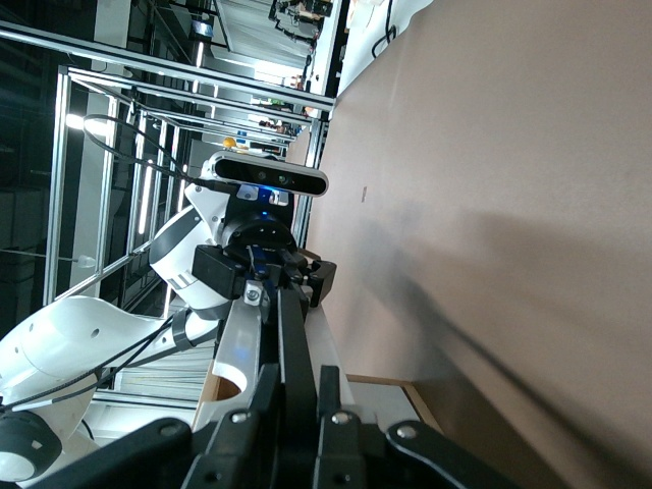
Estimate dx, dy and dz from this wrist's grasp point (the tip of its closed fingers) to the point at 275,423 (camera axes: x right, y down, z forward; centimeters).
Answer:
(-0.7, 0.1, -2.8)

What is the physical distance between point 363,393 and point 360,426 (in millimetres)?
282

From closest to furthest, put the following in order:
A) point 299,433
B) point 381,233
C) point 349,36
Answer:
point 299,433, point 381,233, point 349,36

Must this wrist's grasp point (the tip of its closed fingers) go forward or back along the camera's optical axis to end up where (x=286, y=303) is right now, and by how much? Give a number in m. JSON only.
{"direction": "forward", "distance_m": 0.043}

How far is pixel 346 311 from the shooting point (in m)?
0.729

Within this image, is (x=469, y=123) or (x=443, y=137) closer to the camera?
(x=469, y=123)

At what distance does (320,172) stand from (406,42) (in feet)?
1.322

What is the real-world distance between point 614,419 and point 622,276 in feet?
0.230

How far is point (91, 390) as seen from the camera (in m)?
0.580

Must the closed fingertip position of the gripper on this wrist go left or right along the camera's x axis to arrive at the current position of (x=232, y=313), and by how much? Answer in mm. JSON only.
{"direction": "left", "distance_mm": 51}

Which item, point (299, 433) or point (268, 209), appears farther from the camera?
point (268, 209)

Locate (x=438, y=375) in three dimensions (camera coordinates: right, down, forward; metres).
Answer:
(0.102, 0.120, 0.365)

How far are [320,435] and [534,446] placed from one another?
0.191 m

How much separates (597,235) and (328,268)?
0.180 meters

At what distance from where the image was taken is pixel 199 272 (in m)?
0.310

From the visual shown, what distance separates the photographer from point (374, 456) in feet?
0.356

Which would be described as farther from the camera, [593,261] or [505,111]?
[505,111]

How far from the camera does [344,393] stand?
6.01 inches

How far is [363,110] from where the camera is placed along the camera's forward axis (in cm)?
85.3

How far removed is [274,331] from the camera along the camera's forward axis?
230 mm

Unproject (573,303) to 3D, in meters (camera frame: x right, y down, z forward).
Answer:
(0.142, 0.033, 0.226)

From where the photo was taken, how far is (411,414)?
14.45 inches

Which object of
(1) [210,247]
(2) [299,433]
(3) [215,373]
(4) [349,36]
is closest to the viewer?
(2) [299,433]

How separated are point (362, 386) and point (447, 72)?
1.175 feet

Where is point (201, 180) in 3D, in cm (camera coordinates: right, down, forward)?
(-11.1, -5.7, 34.4)

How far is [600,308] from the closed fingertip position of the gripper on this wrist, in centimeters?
16.4

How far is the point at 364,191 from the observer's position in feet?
2.415
